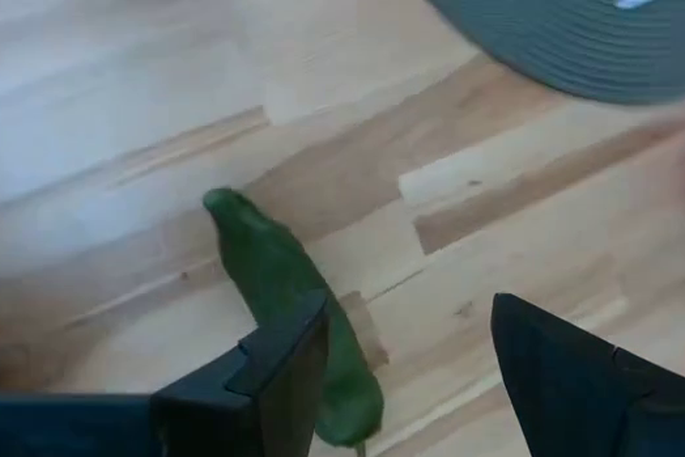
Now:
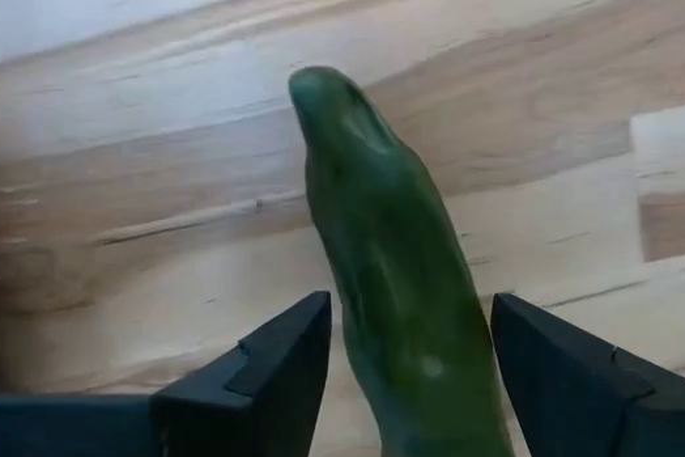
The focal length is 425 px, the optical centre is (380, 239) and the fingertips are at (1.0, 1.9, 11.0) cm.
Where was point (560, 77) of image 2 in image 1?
[353, 163]
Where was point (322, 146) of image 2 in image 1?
[224, 232]
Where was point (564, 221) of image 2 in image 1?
[375, 243]
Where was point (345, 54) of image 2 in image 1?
[225, 171]
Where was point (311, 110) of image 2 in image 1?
[219, 213]
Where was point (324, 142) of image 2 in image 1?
[225, 230]
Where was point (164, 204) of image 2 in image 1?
[111, 289]
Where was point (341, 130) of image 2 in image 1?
[240, 221]
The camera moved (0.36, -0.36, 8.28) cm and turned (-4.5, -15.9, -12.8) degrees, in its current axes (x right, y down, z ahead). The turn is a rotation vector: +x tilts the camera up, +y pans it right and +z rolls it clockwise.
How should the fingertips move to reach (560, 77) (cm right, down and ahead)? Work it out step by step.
Match in image 1: (353, 163)
Lens distortion: small
With the camera's turn undone = (353, 163) rotated by (4.5, 15.9, 12.8) degrees = (495, 135)
Shift in x = 495 - 560 = -65 px
Pixels from centre = 495 - 380 = 115 px
Depth = (focal length * move right - pixels from centre * move ahead) / shift = (425 * 0.36 - 115 * 8.28) / (-65) = (153 - 952.2) / (-65) = -799.2 / (-65) = 12.3 cm
Right of the camera = (x - centre x) * depth / focal length = (560 - 380) * 12.3 / 425 = 5.2 cm
Down from the camera = (y - centre y) * depth / focal length = (77 - 239) * 12.3 / 425 = -4.7 cm
From the fingertips = (right, down, depth) - fingertips = (5.2, -4.7, 12.3) - (1.0, 1.9, 11.0) = (4.2, -6.6, 1.3) cm
Between the fingers? no
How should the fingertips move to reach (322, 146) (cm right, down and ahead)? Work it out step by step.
Match in image 1: (224, 232)
Lens distortion: small
With the camera's turn undone = (224, 232) rotated by (4.5, 15.9, 12.8) degrees = (356, 180)
Shift in x = 356 - 322 = 34 px
Pixels from centre = 356 - 380 = -24 px
Depth = (focal length * move right - pixels from centre * move ahead) / shift = (425 * 0.36 - (-24) * 8.28) / 34 = (153 - (-198.72)) / 34 = 351.72 / 34 = 10.3 cm
Right of the camera = (x - centre x) * depth / focal length = (322 - 380) * 10.3 / 425 = -1.4 cm
Down from the camera = (y - centre y) * depth / focal length = (146 - 239) * 10.3 / 425 = -2.3 cm
From the fingertips = (right, down, depth) - fingertips = (-1.4, -2.3, 10.3) - (1.0, 1.9, 11.0) = (-2.4, -4.2, -0.7) cm
Between the fingers? no
